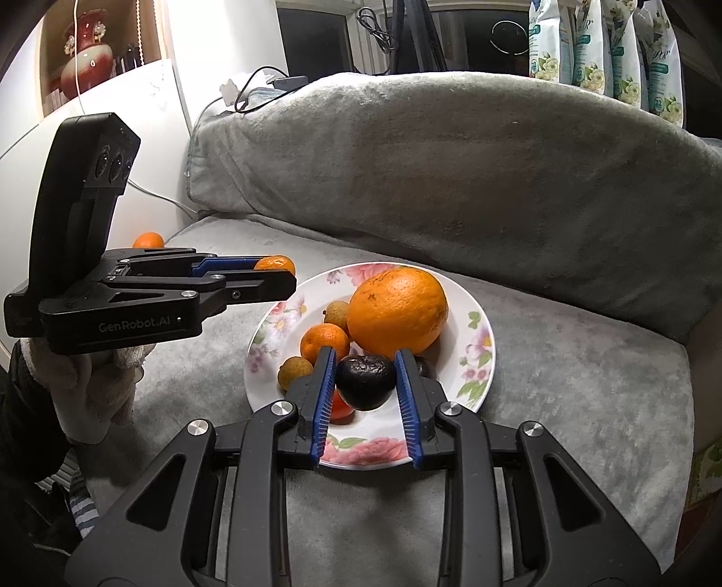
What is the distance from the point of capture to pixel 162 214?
458 mm

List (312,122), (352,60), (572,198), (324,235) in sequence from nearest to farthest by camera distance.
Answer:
(572,198), (312,122), (324,235), (352,60)

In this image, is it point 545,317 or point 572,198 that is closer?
point 572,198

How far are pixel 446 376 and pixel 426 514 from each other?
93mm

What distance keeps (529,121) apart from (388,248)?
0.673ft

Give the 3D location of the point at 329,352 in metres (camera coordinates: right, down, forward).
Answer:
(-0.014, 0.028, 0.111)

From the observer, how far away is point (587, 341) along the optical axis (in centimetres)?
17.7

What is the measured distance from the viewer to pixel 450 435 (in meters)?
0.067

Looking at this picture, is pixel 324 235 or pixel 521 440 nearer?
pixel 521 440

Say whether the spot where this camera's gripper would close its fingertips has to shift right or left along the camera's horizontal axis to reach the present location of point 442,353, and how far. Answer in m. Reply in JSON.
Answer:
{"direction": "right", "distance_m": 0.057}

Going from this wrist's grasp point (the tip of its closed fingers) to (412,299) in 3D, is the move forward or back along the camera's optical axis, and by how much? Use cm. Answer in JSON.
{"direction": "forward", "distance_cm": 3.8}

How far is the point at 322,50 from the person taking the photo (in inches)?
28.33

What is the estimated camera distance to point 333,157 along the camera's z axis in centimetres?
27.1

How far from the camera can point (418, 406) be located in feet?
0.254

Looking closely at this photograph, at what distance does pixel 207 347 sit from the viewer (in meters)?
0.243

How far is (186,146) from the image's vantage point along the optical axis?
450 millimetres

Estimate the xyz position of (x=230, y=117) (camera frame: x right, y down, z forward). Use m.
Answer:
(-0.215, -0.272, 0.355)

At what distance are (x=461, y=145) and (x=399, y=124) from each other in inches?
2.29

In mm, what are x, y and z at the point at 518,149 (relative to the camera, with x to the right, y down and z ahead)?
(123, -107, 175)

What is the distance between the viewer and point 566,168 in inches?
6.25

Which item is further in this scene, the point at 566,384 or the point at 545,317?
the point at 545,317

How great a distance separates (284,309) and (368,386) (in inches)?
5.73

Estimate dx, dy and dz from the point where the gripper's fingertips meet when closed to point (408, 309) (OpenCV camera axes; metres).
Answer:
(0.026, -0.022, 0.036)

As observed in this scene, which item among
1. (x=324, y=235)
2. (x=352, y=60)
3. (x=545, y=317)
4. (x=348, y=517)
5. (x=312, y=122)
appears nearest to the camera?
(x=348, y=517)

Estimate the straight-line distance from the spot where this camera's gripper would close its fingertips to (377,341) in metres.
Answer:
0.044

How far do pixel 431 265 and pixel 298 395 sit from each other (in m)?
0.237

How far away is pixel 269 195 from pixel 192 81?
14.40 inches
